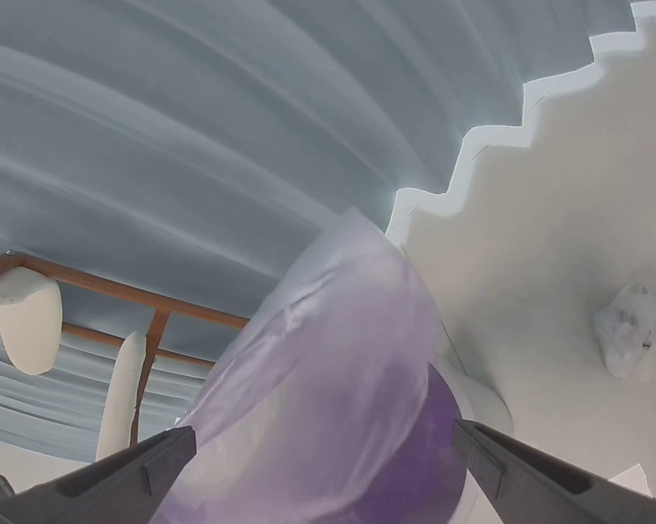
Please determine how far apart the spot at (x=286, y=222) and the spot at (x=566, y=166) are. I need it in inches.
21.2
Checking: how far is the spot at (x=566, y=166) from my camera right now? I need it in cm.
37.5
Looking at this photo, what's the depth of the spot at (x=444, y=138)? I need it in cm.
50.3
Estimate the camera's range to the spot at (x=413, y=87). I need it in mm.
416
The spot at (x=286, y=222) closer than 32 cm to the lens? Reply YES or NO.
NO
